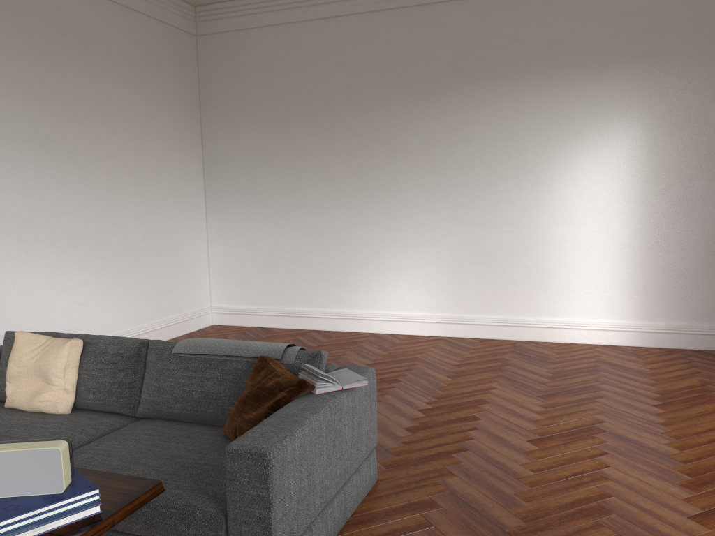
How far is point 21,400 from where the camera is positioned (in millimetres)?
3601

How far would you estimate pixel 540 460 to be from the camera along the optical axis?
366 cm

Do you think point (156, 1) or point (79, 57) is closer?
point (79, 57)

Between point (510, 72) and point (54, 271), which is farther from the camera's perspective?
point (510, 72)

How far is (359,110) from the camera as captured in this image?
23.3 feet

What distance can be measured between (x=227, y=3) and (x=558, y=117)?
4.14 meters

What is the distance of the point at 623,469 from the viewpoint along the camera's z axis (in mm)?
3513

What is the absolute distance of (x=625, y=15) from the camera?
6.05 meters

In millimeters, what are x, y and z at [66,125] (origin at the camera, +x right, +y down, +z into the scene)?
(-2734, -1463, 5820)

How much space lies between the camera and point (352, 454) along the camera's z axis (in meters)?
3.07

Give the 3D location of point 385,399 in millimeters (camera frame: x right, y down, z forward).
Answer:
(222, 928, 4864)

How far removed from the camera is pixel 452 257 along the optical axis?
6940 millimetres

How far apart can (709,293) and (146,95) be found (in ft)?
20.5

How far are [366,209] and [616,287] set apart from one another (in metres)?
2.84

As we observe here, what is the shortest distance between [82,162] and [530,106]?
14.9 feet

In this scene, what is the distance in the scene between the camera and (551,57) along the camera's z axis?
6329 mm

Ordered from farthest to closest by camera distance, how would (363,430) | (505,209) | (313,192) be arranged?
(313,192) > (505,209) > (363,430)

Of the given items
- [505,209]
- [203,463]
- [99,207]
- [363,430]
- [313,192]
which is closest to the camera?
[203,463]

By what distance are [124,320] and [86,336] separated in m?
2.97

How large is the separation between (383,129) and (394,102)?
311mm

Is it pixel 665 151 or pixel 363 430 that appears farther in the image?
pixel 665 151

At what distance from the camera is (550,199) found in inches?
256

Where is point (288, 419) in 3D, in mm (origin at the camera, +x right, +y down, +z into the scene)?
(-286, 573, 2578)
